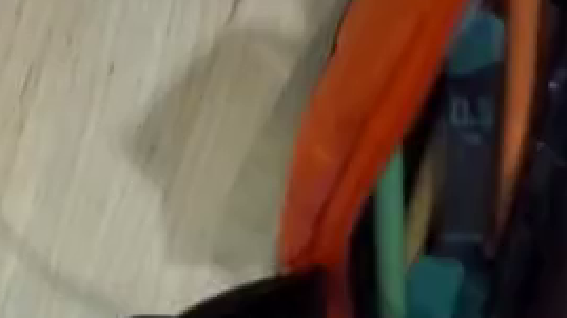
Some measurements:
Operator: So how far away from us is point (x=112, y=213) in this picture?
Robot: I'd estimate 11.6 inches.
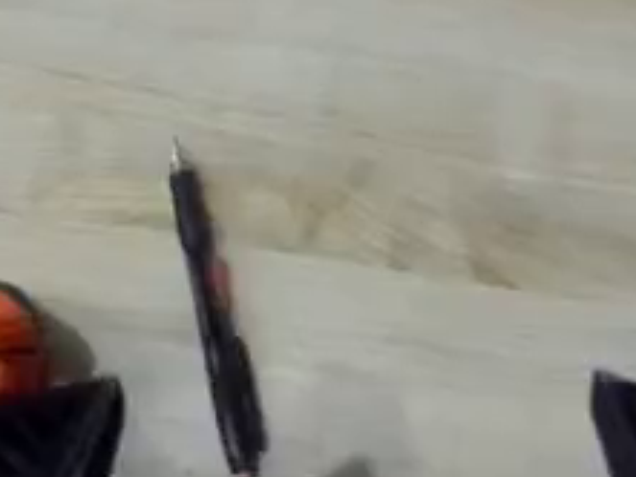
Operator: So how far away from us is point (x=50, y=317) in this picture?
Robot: I'd estimate 17.1 inches.
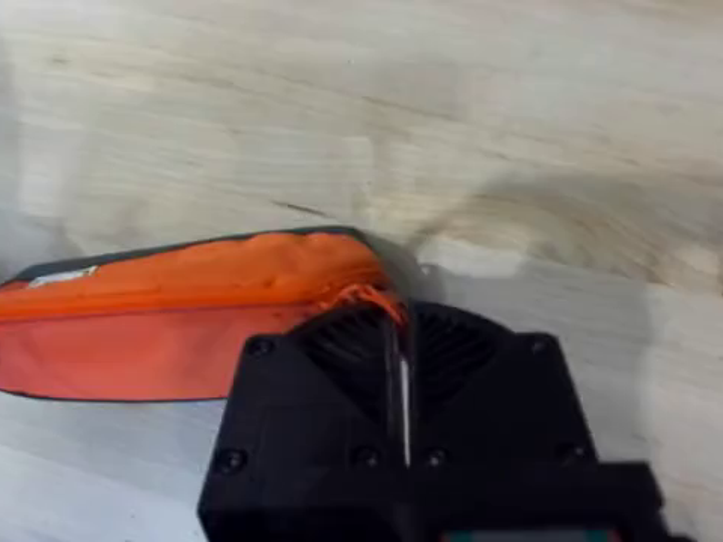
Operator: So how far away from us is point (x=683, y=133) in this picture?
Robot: I'd estimate 10.2 inches.
